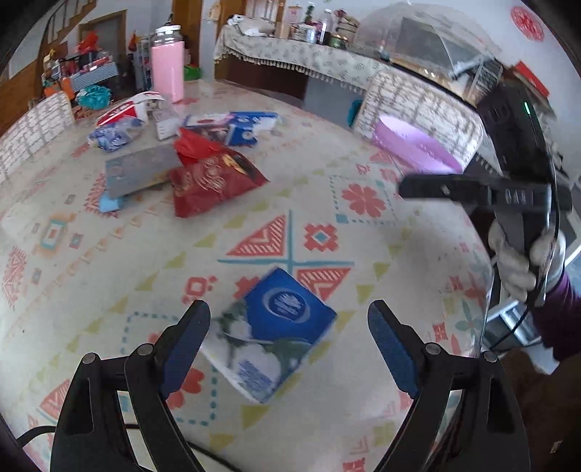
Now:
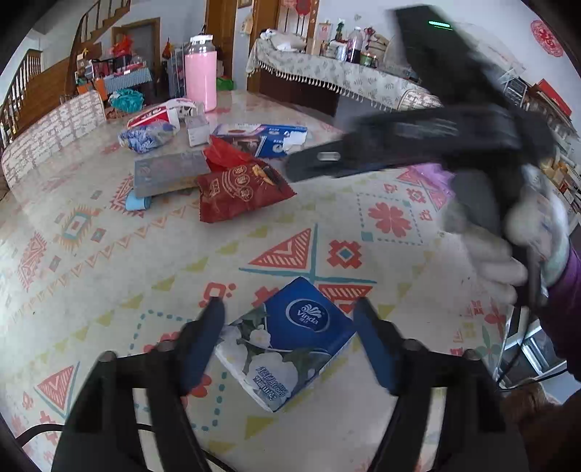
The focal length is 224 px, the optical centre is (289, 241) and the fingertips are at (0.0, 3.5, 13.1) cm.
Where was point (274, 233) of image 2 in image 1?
[250, 222]
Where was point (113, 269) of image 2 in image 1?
[94, 275]
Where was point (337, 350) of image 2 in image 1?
[316, 338]
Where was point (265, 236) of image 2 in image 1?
[241, 226]
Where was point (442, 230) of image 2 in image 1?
[417, 209]
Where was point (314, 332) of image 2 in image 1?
[294, 323]
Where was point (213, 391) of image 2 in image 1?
[207, 385]
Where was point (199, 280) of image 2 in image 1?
[180, 276]
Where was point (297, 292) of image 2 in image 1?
[275, 283]
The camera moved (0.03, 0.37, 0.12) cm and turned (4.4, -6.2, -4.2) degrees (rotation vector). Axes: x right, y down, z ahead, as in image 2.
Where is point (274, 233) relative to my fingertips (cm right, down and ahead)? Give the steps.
Same point in image 1: (250, 222)
Lens distortion: small
Corrected for the turn = (250, 222) rotated by (-4.4, 6.2, 4.2) degrees = (276, 238)
Disparity in y = 238 − 233 = 5 px, too small to triangulate
Estimated depth ≈ 20.1 cm
Right of the camera = (x − centre x) × depth / focal length = (274 − 289) × 20.1 / 224 = -1.3 cm
Down from the camera = (y − centre y) × depth / focal length = (233 − 241) × 20.1 / 224 = -0.7 cm
From the fingertips = (right, down, depth) − fingertips = (-1.3, -0.7, 20.1) − (0.0, 3.5, 13.1) = (-1.3, -4.2, 7.0) cm
Would the fingertips close on that exact spot? no
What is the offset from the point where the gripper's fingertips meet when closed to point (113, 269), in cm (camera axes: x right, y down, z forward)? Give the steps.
Same point in image 1: (94, 275)
Lens distortion: too large to triangulate
Estimated depth ≈ 15.4 cm
Right of the camera ≈ -15.9 cm
Down from the camera ≈ 2.5 cm
From the fingertips = (right, down, depth) − fingertips = (-15.9, 2.5, 15.4) − (0.0, 3.5, 13.1) = (-15.9, -1.0, 2.3) cm
Would the fingertips close on that exact spot? no
